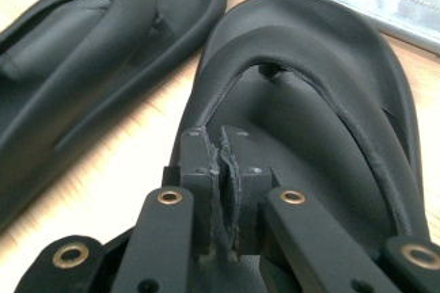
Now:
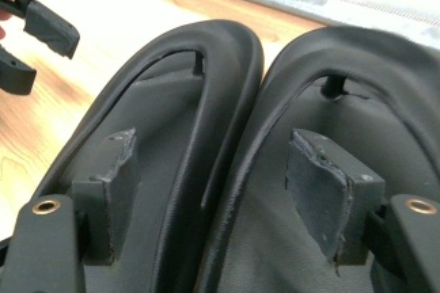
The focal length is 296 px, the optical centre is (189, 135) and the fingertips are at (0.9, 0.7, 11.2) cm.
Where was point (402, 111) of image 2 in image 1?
[334, 103]
